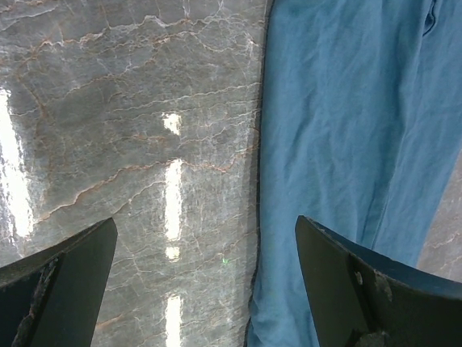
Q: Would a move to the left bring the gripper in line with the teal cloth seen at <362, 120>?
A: No.
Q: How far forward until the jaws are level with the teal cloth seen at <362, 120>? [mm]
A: 119
